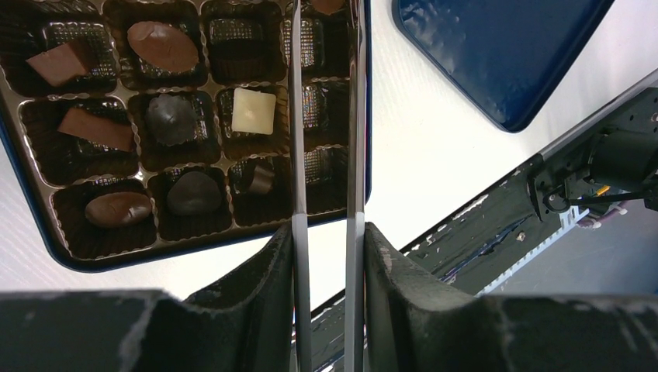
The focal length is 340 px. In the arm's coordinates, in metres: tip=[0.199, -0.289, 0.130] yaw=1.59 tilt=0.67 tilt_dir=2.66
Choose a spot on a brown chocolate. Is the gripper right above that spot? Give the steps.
Brown chocolate: at (67, 62)
Spot straight below the gripper: (283, 177)
Gap right in the picture ≈ -0.107 m
Gap up in the picture ≈ 0.072 m
Picture right, in the arm's axes = (cos(yaw), sin(yaw)) = (cos(1.59), sin(1.59)) = (-0.019, 1.000)
Picture up, in the arm's axes = (-sin(yaw), cos(yaw)) = (-1.000, -0.019)
Move = gap right × picture right + gap up × picture up = -0.107 × (-0.019, 1.000) + 0.072 × (-1.000, -0.019) = (-0.070, -0.108) m
Target = tip + move = (0.199, -0.289) + (-0.070, -0.108) = (0.129, -0.397) m
Distance to move = √((-0.070)² + (-0.108)²) = 0.129 m
Lined up (within 0.02 m)? 0.129 ≥ 0.02, so no
